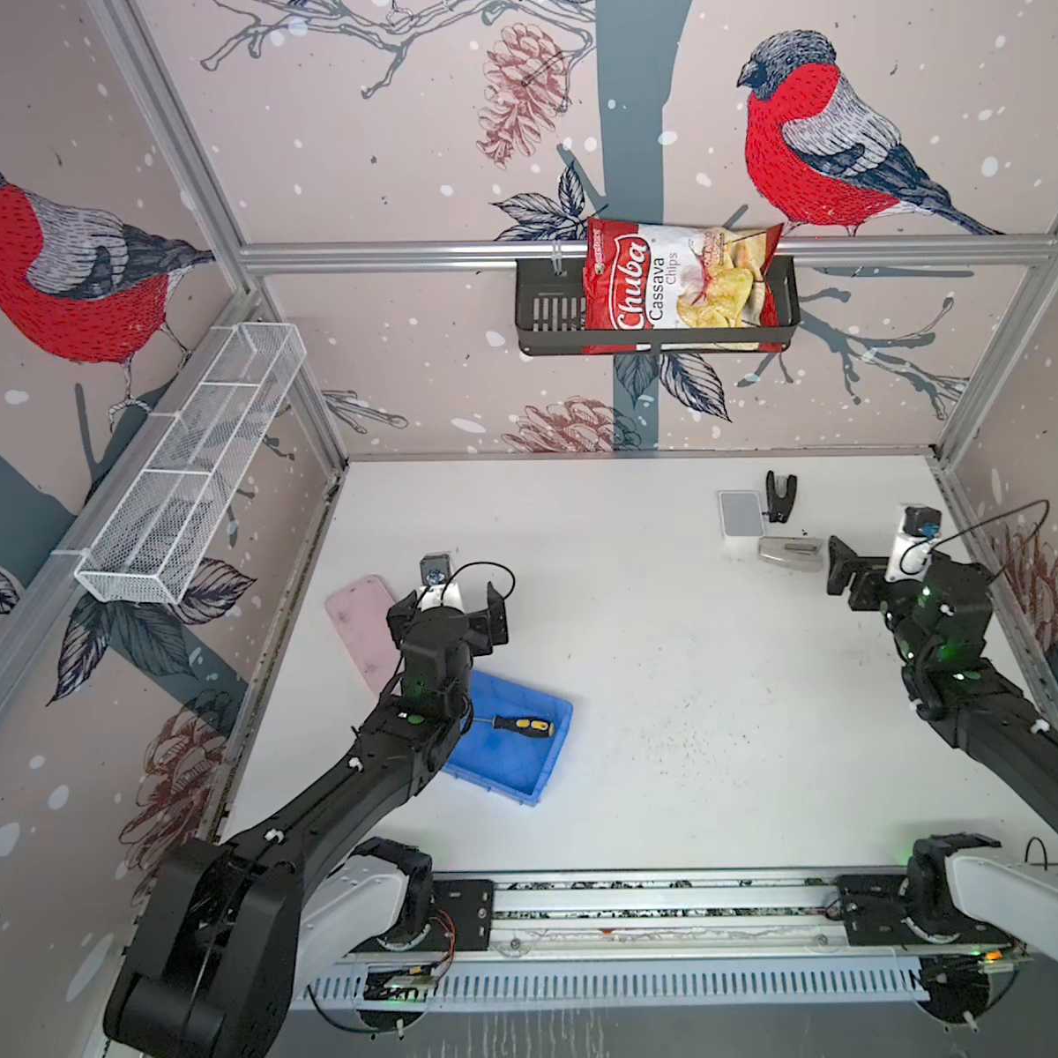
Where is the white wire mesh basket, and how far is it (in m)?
(194, 451), 0.809 m
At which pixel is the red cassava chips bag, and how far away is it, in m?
(640, 275), 0.892 m
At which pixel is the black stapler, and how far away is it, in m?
(778, 505), 1.131 m
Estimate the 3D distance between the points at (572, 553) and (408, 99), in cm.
68.3
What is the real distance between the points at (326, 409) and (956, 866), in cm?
116.3
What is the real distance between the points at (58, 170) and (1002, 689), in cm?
109.2
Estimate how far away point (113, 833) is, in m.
0.733
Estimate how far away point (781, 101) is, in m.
0.828
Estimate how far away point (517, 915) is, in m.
0.758
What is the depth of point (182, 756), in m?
0.841
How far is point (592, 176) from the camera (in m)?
0.896
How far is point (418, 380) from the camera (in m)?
1.146
